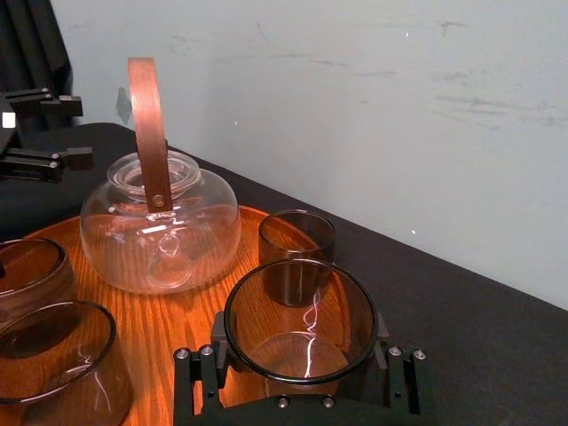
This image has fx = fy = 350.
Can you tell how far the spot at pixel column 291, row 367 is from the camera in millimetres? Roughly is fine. 185 millimeters.
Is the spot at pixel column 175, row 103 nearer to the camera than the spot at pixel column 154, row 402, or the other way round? The spot at pixel column 154, row 402.
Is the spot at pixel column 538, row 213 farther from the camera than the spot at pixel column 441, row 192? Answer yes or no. No.
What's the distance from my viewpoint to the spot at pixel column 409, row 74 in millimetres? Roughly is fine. 339 millimeters.
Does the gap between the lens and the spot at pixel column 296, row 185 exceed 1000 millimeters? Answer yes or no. No.
